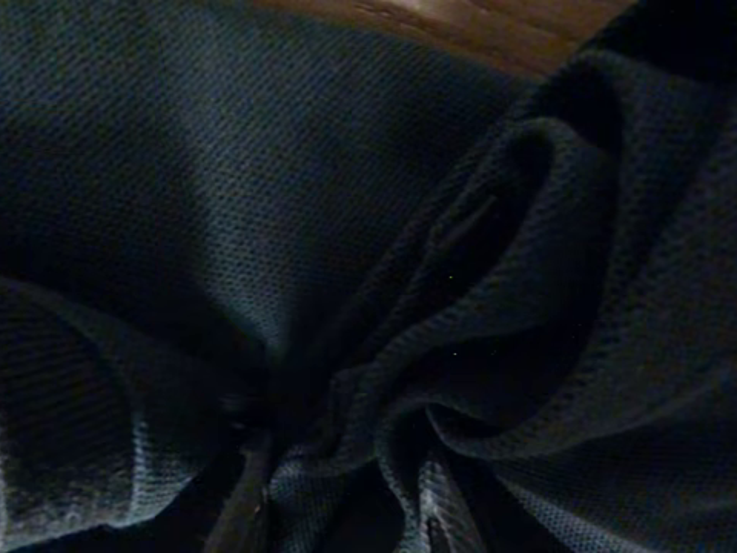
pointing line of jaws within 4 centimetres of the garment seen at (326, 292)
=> yes
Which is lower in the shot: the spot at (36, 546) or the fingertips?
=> In the shot, the spot at (36, 546) appears lower than the fingertips.
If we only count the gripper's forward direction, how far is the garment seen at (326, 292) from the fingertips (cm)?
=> That'd be 1.2 centimetres.
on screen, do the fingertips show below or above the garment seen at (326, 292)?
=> The fingertips appear below the garment seen at (326, 292) in the 2D image.
